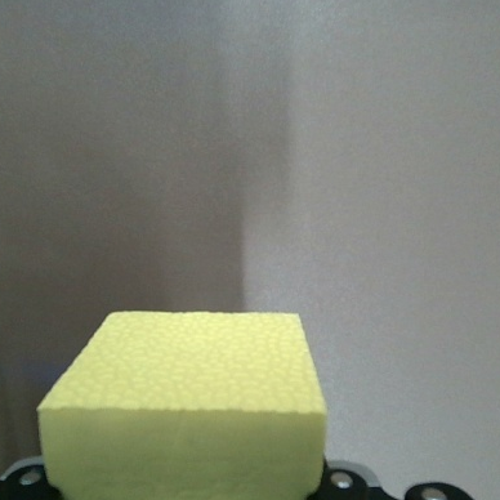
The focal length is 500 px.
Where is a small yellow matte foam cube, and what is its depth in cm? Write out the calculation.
Pixel: (183, 413)
Edges: (40, 431), (323, 435)
Size in the image = √((323 - 40)² + (435 - 431)²) = 283 px
Real size ≈ 5.9 cm
Distance = focal length × real size / size in the image = 500 × 5.9 / 283 = 10.4 cm
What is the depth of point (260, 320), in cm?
14.9
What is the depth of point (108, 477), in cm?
10.6
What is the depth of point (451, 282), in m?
0.24
